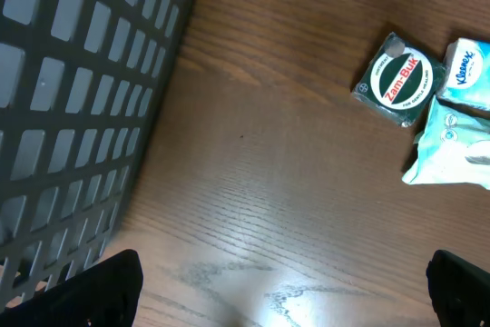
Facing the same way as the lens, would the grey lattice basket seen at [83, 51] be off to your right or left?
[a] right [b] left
[b] left
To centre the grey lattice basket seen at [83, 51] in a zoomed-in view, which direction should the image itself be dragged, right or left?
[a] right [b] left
[a] right
